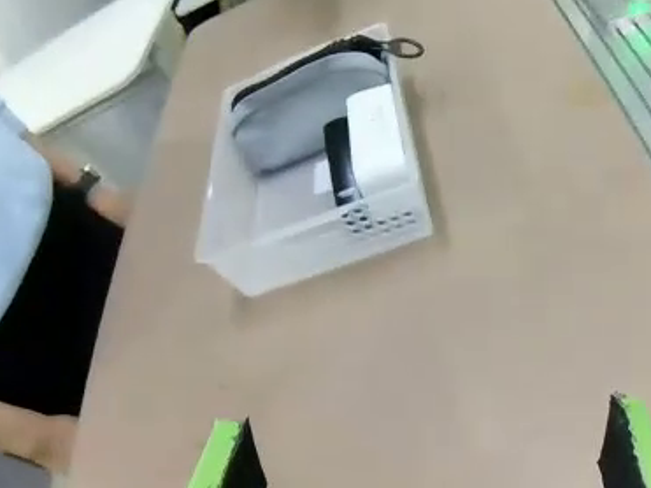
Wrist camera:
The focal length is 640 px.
Point (539, 283) — depth?
Options: 20 centimeters | 31 centimeters | 74 centimeters | 48 centimeters
48 centimeters
Point (179, 208) — depth?
Options: 43 centimeters | 77 centimeters | 139 centimeters | 250 centimeters
77 centimeters
Point (404, 144) — depth?
Options: 25 centimeters | 54 centimeters
54 centimeters
Point (307, 95) — depth?
Options: 95 centimeters | 67 centimeters | 136 centimeters
67 centimeters
